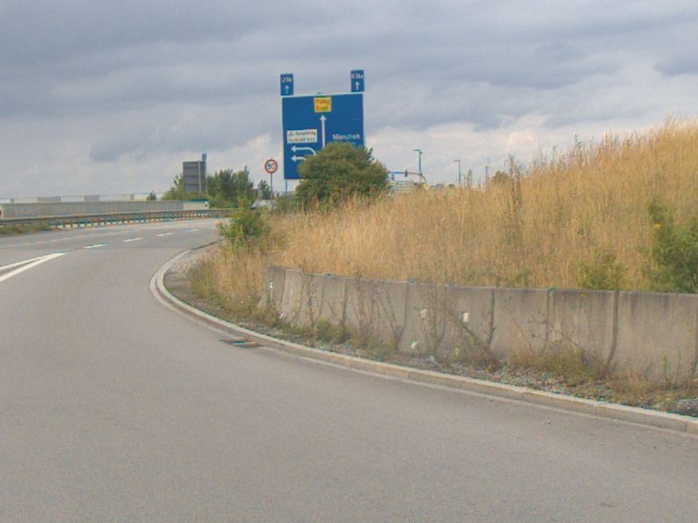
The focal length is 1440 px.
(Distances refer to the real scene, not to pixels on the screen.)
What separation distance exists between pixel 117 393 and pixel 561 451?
5.02m

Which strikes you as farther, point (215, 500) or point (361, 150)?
point (361, 150)

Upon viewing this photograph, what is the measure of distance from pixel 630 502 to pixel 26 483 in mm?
3376

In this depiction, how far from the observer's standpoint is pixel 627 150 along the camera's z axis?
80.5ft

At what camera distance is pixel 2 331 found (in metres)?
21.0

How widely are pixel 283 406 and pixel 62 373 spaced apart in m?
3.94

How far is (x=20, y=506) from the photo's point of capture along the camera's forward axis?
7.49 meters

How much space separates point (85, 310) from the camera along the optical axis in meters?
24.7

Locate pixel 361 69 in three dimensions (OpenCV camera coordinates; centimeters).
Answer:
(52, -783, 6135)

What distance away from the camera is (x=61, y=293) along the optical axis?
29.8 meters

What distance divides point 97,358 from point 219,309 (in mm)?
7031

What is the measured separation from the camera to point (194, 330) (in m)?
21.1

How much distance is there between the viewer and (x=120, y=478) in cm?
838

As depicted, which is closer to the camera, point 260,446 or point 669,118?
point 260,446

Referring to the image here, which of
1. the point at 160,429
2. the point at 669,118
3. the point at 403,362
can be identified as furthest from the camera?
the point at 669,118

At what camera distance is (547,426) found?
1036cm

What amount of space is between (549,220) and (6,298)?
12.7 metres

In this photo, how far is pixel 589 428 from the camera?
10233mm

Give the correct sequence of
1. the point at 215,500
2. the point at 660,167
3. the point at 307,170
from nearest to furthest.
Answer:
the point at 215,500, the point at 660,167, the point at 307,170

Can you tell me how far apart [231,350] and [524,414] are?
739 centimetres

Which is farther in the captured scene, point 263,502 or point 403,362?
point 403,362

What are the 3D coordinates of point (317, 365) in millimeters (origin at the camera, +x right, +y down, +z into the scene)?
(-341, 1071, 15617)

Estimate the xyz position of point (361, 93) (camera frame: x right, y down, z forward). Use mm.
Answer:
(520, -6852, 61314)
